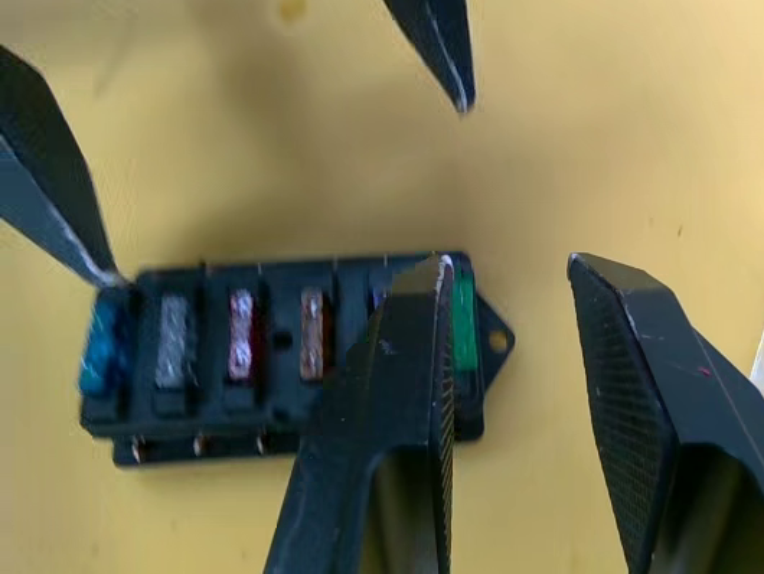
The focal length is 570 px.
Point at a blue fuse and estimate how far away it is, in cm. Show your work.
Location: (104, 365)
Endpoints: (97, 395), (120, 304)
Size in pixels = √((120 - 97)² + (395 - 304)²) = 94 px
Real size ≈ 2.2 cm
Distance from the camera = focal length × real size / size in pixels = 570 × 2.2 / 94 = 13.3 cm
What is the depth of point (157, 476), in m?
0.14
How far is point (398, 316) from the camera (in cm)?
7.5
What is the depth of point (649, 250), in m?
0.17
